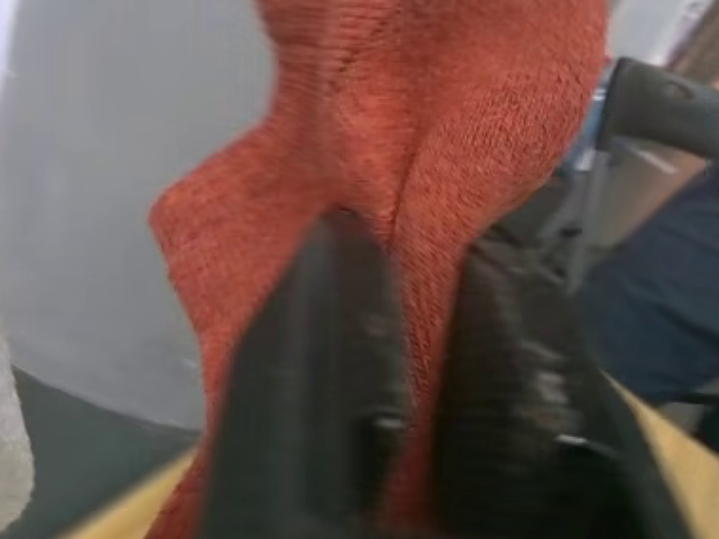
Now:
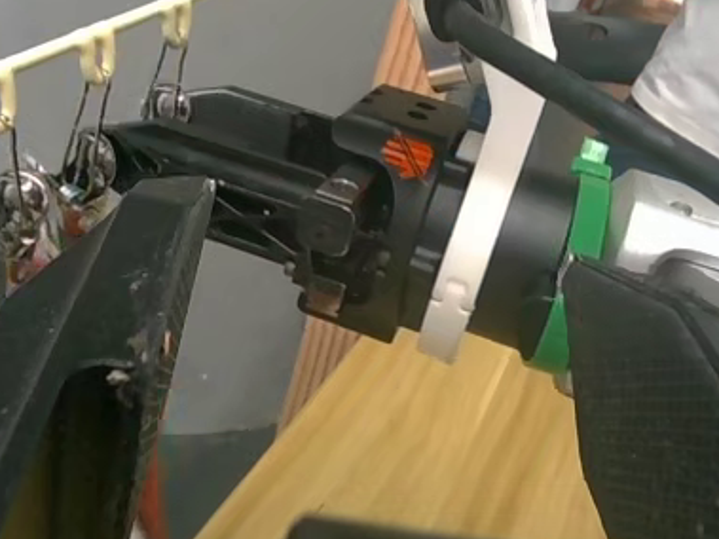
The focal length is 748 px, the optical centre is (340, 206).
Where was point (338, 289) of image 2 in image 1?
moved
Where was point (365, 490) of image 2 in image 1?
hidden
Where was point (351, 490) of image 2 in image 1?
hidden
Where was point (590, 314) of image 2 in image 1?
on the gripper
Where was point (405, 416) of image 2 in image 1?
hidden
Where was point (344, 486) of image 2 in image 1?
hidden
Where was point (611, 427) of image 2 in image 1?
on the gripper
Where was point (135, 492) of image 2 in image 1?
on the gripper
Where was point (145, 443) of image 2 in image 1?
on the gripper
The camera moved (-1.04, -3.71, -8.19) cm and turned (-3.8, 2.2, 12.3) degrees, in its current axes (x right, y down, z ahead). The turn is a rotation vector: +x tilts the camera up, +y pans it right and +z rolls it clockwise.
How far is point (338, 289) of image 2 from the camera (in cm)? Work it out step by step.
In image 1: it moved, so can't triangulate
Depth by eye ≈ 17.6 cm
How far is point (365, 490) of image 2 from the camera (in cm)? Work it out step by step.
In image 1: hidden, so can't triangulate
Depth by eye ≈ 40.3 cm
